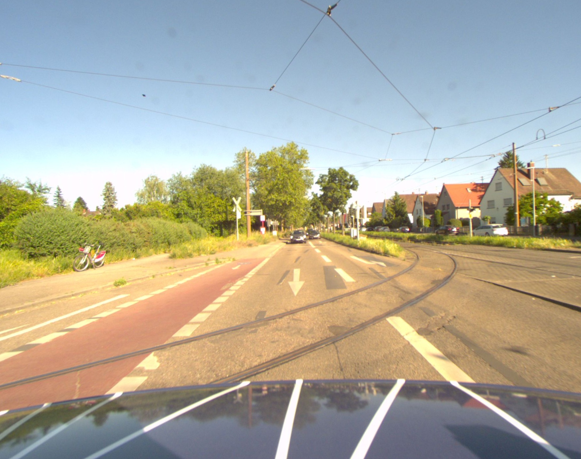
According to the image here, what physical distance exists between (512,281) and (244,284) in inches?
302

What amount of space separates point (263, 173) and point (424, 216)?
34.9m

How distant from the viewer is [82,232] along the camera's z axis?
538 inches

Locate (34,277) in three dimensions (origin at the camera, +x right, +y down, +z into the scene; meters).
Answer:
(-8.34, 1.54, 10.11)

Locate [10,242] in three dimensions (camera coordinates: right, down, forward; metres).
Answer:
(-13.36, 0.62, 14.86)

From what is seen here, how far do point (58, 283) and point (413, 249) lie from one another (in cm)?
1877

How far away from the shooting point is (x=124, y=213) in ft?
107

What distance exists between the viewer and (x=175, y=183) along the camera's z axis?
38.4m

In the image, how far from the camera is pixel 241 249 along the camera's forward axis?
23.6 meters

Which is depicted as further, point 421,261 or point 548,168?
point 548,168

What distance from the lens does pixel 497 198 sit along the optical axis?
151 feet

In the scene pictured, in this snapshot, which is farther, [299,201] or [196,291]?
[299,201]

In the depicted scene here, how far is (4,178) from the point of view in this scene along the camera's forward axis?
55.7 feet

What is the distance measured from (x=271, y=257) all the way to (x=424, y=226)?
4863 centimetres

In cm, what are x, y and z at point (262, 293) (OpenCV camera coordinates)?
(-73, 169, 800)

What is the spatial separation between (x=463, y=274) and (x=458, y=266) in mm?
2260

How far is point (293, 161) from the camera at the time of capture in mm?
56983

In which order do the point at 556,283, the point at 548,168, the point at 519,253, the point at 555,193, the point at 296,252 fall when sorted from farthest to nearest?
1. the point at 548,168
2. the point at 555,193
3. the point at 296,252
4. the point at 519,253
5. the point at 556,283

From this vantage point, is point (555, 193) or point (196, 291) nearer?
point (196, 291)

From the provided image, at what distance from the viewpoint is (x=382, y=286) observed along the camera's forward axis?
828 cm

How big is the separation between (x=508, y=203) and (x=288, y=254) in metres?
41.0

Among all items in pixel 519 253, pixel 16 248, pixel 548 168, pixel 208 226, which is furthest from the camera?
pixel 548 168

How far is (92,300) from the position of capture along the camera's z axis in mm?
8331
